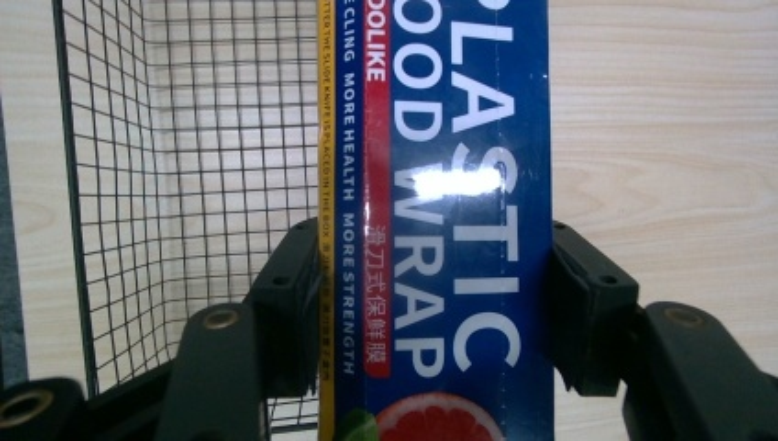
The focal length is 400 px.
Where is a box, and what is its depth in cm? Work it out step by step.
Position in the image: (435, 144)
Edges: (320, 220), (551, 220)
Size in the image = 551 - 320 = 231 px
Actual size ≈ 4.8 cm
Depth = focal length × actual size / size in the image = 400 × 4.8 / 231 = 8.3 cm
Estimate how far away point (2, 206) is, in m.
0.280
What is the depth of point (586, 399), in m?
0.276
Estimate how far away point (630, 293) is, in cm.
7.0
